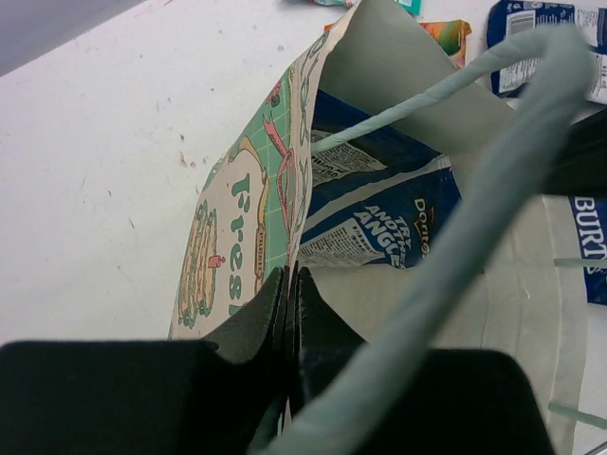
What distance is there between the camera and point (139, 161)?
439 millimetres

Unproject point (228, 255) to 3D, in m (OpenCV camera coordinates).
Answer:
(-0.042, 0.013, 0.192)

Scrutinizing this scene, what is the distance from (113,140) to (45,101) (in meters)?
0.112

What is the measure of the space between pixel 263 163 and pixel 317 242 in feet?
0.479

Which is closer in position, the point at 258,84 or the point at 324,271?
the point at 324,271

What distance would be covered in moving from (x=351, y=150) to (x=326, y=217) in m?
0.088

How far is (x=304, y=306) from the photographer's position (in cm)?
9.9

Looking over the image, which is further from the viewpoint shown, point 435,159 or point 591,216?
point 591,216

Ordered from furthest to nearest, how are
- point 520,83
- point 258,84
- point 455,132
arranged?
1. point 258,84
2. point 520,83
3. point 455,132

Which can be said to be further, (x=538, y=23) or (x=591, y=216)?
(x=538, y=23)

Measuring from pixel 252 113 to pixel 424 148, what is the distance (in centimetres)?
28.0

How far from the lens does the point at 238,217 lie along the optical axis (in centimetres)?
19.0

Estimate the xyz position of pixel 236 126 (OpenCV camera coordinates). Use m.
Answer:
(-0.087, -0.124, 0.439)

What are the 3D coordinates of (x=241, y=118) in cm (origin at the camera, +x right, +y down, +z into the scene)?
(-8.1, -13.4, 44.0)

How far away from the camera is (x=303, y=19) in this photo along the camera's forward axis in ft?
1.510

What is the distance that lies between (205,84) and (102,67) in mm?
140

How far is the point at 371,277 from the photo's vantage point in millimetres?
339

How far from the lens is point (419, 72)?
0.566 ft

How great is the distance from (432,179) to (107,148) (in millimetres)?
395

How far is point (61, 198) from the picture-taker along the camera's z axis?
437mm

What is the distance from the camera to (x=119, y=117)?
452 millimetres

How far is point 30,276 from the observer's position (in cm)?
42.1

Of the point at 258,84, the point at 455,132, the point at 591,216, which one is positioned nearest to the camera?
the point at 455,132
